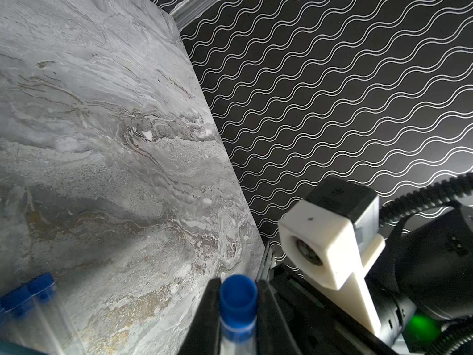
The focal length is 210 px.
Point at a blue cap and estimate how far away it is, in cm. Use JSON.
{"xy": [237, 288], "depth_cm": 7.7}
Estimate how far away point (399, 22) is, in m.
0.48
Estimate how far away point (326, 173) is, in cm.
59.7
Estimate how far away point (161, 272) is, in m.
0.29
